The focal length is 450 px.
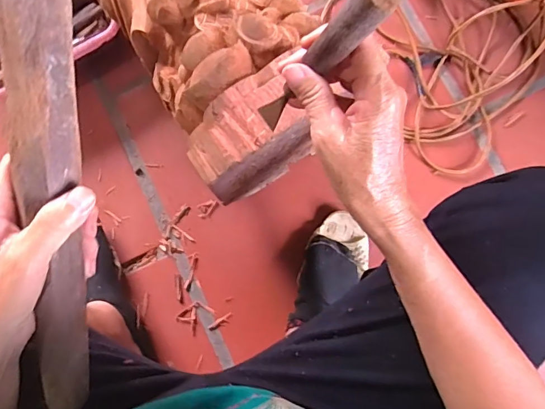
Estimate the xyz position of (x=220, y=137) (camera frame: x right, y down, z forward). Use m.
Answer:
(-0.049, -0.063, 0.416)

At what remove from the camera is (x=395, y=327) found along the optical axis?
391 millimetres

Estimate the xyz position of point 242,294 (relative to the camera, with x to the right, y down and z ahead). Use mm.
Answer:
(-45, 134, 676)

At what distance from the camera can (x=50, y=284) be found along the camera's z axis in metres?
0.30

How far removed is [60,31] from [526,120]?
0.70 m

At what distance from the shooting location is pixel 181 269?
682mm

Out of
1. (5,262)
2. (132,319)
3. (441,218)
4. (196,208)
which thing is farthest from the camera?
(196,208)

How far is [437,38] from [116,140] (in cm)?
55.0

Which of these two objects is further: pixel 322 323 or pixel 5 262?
pixel 322 323

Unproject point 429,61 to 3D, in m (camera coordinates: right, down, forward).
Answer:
(0.258, -0.236, 0.733)

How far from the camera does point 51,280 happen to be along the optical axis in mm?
300

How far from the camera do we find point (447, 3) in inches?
29.49

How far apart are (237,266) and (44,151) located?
17.29 inches

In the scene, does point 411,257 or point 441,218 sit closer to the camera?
point 411,257

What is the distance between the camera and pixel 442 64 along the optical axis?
0.74 m

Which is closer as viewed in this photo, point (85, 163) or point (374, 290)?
point (374, 290)

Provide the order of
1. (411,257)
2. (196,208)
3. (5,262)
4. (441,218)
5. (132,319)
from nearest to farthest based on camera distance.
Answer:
(5,262), (411,257), (441,218), (132,319), (196,208)

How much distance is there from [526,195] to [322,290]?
1.112 ft

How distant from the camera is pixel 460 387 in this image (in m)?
0.33

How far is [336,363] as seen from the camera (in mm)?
425

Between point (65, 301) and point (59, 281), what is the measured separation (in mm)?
16

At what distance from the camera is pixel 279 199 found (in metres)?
0.71

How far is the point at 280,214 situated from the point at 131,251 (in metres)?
0.24
